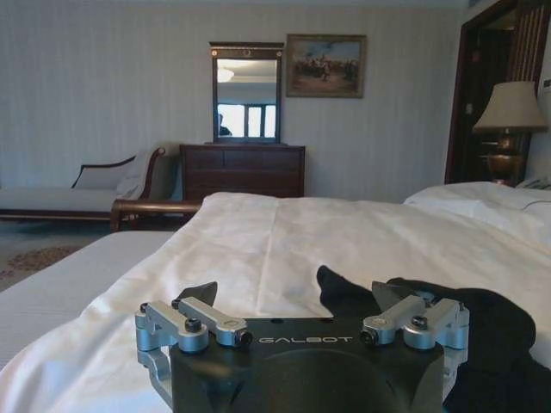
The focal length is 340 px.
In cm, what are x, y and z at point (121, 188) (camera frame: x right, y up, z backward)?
(-144.0, 21.1, -314.6)

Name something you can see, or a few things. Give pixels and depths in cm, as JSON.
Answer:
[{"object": "black T-shirt", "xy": [482, 330], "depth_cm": 40.4}]

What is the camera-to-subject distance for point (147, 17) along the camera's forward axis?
11.028ft

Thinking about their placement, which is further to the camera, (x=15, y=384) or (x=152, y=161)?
(x=152, y=161)

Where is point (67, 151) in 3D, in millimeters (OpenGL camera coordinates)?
(-2238, 649, -3608)

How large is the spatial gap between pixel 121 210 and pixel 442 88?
3326mm

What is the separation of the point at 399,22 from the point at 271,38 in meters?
1.30

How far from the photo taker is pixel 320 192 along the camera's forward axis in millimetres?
3700

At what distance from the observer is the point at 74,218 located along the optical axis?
3.02 meters

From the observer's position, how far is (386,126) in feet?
11.71

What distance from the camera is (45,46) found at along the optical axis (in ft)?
11.21

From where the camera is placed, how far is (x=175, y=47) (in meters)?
3.42

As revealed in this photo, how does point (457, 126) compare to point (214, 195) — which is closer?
point (214, 195)

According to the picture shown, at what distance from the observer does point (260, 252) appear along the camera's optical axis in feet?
2.54

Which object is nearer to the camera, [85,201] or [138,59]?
[85,201]

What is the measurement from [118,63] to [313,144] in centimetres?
216.9

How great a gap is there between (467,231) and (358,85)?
283.8cm

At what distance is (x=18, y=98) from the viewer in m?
3.51
